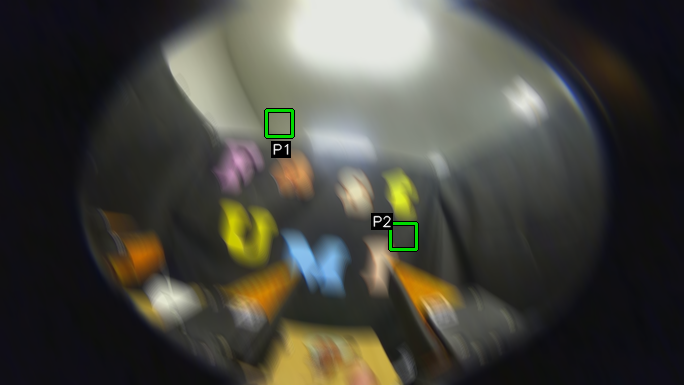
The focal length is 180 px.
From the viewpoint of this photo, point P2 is 0.959 m away.
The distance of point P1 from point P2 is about 3.037 m.
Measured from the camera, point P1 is 2.822 m away.
